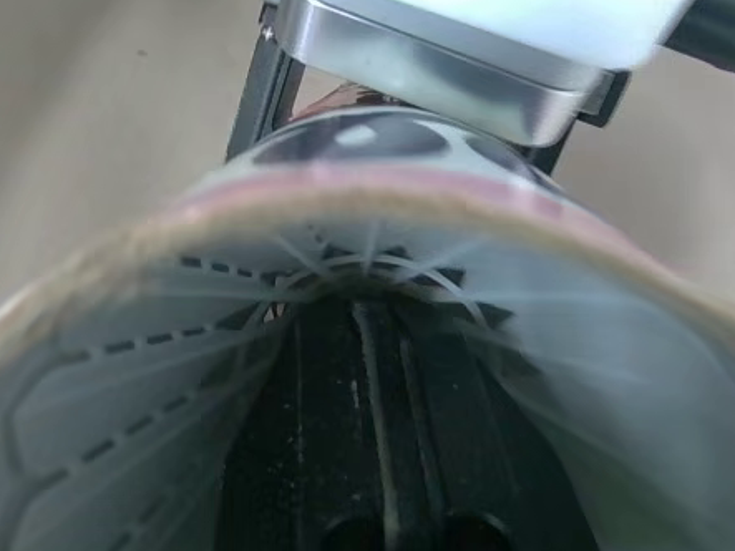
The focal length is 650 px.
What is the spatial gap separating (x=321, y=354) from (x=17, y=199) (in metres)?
0.153

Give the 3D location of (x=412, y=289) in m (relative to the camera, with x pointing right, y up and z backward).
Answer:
(0.005, -0.002, -0.079)

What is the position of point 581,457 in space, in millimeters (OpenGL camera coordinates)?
(24, -20, -75)

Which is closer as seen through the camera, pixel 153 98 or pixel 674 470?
pixel 674 470

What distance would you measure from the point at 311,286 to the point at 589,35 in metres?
0.043

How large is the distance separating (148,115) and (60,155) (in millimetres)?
29

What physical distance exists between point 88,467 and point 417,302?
0.041m

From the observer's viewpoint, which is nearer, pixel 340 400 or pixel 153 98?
pixel 340 400

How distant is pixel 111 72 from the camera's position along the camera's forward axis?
0.195 metres

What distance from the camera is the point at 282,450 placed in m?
0.060

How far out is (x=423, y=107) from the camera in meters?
0.083

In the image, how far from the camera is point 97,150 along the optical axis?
0.190 meters

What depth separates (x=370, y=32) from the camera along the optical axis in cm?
7.8

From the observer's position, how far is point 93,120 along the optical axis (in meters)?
0.191

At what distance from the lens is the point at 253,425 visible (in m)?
0.064

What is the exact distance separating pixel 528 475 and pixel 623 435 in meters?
0.015

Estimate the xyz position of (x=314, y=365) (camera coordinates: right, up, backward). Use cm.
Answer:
(-0.6, -0.9, -6.9)

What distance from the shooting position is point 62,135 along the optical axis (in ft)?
0.619

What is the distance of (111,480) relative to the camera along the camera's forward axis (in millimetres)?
61
